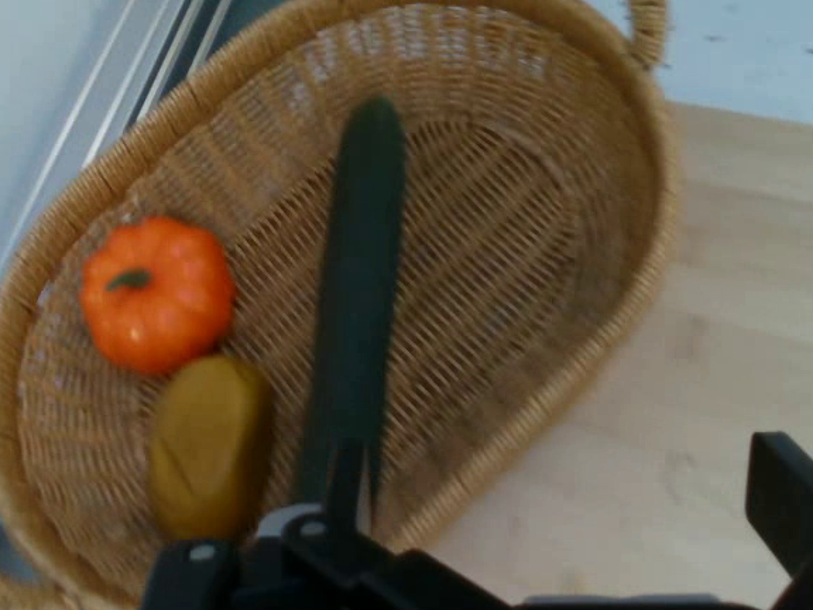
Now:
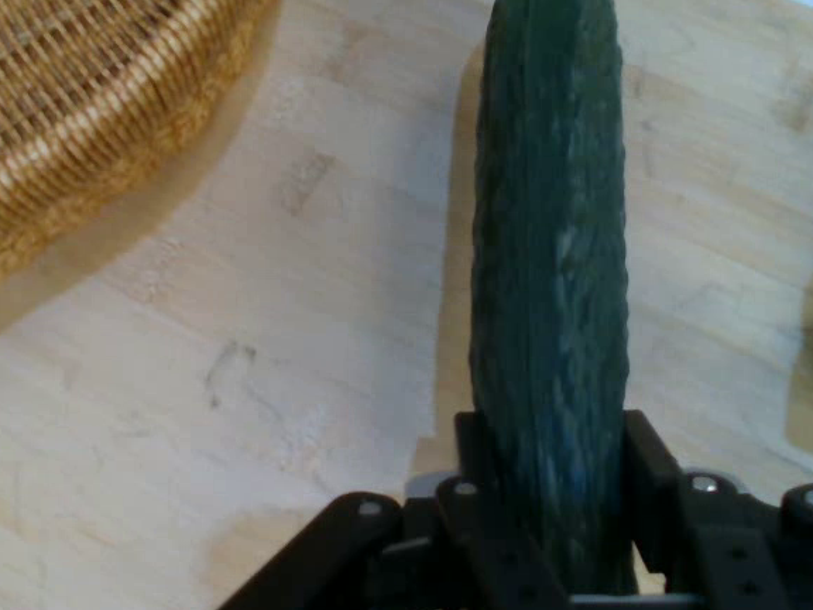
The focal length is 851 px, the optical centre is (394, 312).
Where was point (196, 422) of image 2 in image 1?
[666, 511]
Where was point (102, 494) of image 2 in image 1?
[616, 567]
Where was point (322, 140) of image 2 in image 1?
[694, 310]
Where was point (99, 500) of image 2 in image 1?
[616, 571]
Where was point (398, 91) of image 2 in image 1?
[738, 268]
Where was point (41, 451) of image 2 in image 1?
[565, 544]
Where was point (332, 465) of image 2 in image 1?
hidden
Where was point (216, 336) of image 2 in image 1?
[661, 452]
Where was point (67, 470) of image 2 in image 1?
[587, 555]
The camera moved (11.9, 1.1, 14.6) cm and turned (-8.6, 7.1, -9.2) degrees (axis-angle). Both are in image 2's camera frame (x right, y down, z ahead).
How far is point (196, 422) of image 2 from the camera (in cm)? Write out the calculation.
In image 1: (666, 511)
Lens distortion: small
With the camera's turn undone = (666, 511) rotated by (8.6, -7.1, 9.2) degrees = (525, 407)
Disparity in x = 525 - 196 = 329 px
Pixels from centre = 525 - 394 = 131 px
Depth = (focal length * move right - pixels from centre * move ahead) / disparity = (851 * 11.9 - 131 * 14.6) / 329 = (10126.9 - 1912.6) / 329 = 8214.3 / 329 = 25.0 cm
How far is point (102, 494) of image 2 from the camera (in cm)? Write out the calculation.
In image 1: (616, 567)
Lens distortion: small
With the camera's turn undone = (616, 567) rotated by (8.6, -7.1, 9.2) degrees = (470, 451)
Disparity in x = 470 - 102 = 368 px
Pixels from centre = 470 - 394 = 76 px
Depth = (focal length * move right - pixels from centre * move ahead) / disparity = (851 * 11.9 - 76 * 14.6) / 368 = (10126.9 - 1109.6) / 368 = 9017.3 / 368 = 24.5 cm
